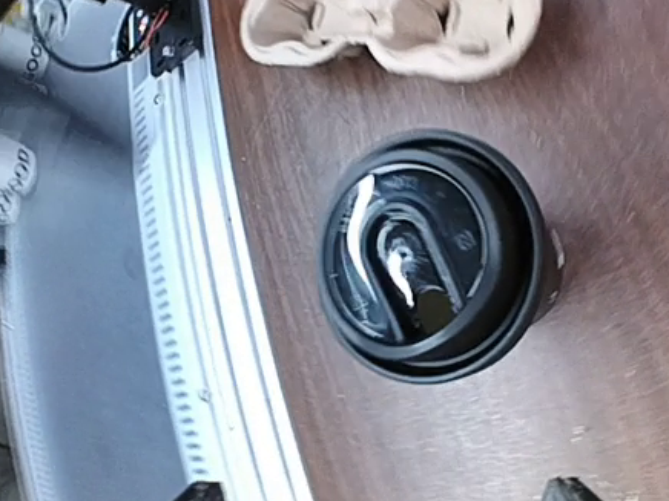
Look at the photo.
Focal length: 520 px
Can you tell me which is farther away, the point at (399, 235) or the point at (605, 481)?
Answer:
the point at (605, 481)
Which of these is closer to the viewer: the point at (309, 106) or the point at (186, 314)?
Answer:
the point at (309, 106)
What is the distance between the camera and the point at (13, 347)? Roughly is fine.
Answer:
approx. 0.66 meters
Give me the range from the camera to the point at (488, 267). Roughly is fine.
Answer:
approx. 0.15 meters
Can you measure the point at (13, 347) to the point at (488, 267)? Roughly is fine.
Answer:
approx. 0.74 meters
What depth would a depth sensor at the camera report for the point at (183, 452)? Roughly is fine.
Answer:
approx. 0.41 meters
